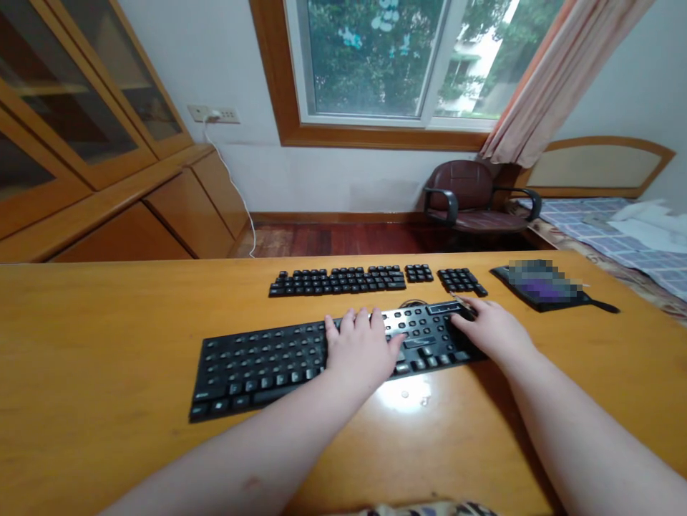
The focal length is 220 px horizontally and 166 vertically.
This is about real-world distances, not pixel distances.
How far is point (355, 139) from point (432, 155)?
21.27 inches

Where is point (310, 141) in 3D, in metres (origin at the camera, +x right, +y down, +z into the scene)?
(-0.200, -0.956, 1.401)

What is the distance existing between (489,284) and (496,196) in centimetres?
146.3

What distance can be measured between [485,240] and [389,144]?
1.20 metres

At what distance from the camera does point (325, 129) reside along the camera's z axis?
133.7 cm

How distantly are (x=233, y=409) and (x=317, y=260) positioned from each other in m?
0.35

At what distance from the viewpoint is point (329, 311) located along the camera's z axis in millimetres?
429

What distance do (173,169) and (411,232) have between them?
64.08 inches

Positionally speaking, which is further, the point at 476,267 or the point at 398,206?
the point at 398,206

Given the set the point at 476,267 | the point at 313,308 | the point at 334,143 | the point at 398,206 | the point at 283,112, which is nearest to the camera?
the point at 313,308

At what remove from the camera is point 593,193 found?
4.934 feet

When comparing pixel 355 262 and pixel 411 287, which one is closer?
pixel 411 287

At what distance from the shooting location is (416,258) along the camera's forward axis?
1.789ft

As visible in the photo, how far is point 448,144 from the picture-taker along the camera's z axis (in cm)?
140.3

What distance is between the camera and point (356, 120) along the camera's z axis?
4.126ft

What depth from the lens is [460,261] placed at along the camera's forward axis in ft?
1.73

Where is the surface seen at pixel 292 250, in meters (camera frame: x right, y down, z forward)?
(-0.366, -0.074, 1.642)

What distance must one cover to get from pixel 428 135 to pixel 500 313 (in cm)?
153.8

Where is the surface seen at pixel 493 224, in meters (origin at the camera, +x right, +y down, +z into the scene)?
(0.849, -0.249, 1.208)

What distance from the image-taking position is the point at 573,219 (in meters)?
1.26

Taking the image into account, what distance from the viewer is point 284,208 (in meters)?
1.98

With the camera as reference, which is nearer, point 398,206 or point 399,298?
point 399,298

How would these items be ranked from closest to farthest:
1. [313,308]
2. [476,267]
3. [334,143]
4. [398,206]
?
[313,308] < [476,267] < [334,143] < [398,206]
